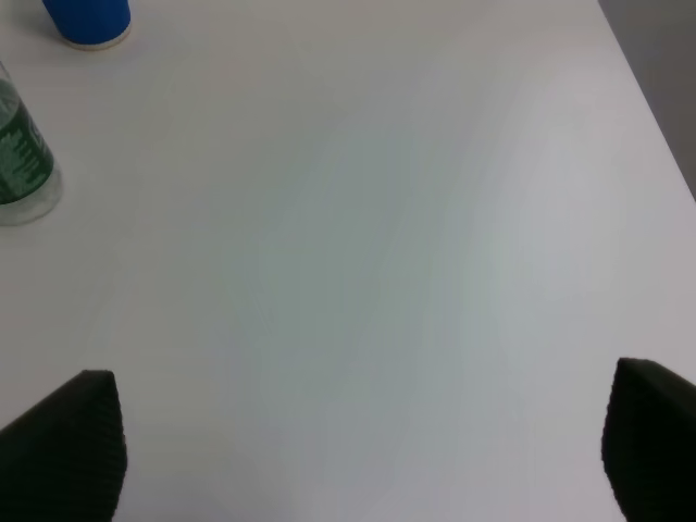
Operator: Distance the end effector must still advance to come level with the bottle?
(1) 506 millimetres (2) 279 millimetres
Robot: (2)
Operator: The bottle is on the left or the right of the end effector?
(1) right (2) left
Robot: (2)
